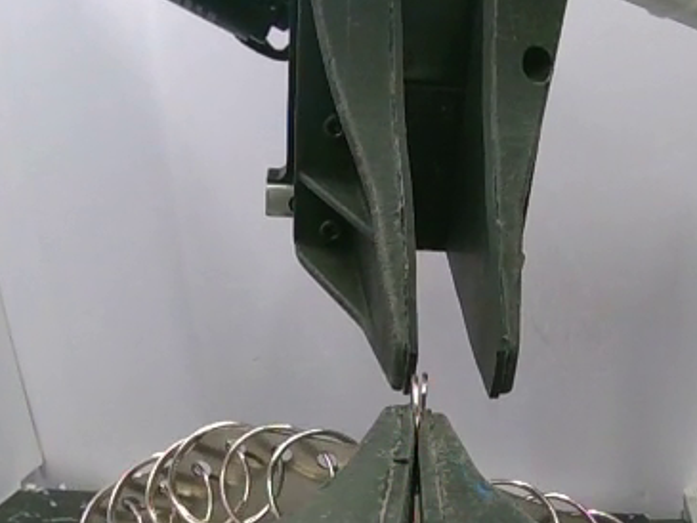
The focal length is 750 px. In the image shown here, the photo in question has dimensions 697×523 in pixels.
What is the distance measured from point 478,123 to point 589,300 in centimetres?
54.0

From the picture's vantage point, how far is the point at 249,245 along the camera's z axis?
751mm

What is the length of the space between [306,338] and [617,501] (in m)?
0.37

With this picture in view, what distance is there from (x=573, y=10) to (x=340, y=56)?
1.675 feet

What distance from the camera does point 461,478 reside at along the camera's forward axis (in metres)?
0.10

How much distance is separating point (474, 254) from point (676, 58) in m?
0.52

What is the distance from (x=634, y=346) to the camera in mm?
693

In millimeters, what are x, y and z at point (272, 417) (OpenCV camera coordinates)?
(-81, 167, 801)

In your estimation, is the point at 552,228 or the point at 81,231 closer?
the point at 552,228

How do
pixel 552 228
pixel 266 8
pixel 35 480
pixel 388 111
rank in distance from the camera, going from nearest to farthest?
pixel 388 111 < pixel 266 8 < pixel 552 228 < pixel 35 480

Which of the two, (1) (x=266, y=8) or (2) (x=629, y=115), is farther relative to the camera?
(2) (x=629, y=115)

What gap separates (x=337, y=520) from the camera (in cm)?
8.5

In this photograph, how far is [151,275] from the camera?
0.79 metres

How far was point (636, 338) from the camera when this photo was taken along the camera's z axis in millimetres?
690

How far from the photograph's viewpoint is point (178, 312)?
796 mm

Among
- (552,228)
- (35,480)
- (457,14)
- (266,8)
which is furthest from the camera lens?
(35,480)

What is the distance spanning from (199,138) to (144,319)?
0.21m

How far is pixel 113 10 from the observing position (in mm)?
723

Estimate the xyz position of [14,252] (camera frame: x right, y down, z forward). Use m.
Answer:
(-0.355, -0.007, 0.841)

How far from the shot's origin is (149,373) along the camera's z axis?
829mm

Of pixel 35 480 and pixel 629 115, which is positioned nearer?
pixel 629 115

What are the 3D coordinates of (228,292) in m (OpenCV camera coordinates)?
(-0.120, 0.033, 0.772)

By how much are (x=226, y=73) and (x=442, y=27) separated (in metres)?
0.53
